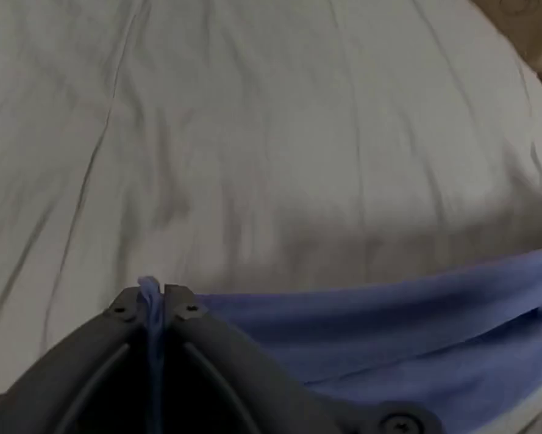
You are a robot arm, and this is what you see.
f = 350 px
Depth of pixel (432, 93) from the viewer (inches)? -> 18.0 inches
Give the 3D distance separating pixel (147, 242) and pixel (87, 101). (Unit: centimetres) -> 15.6 centimetres
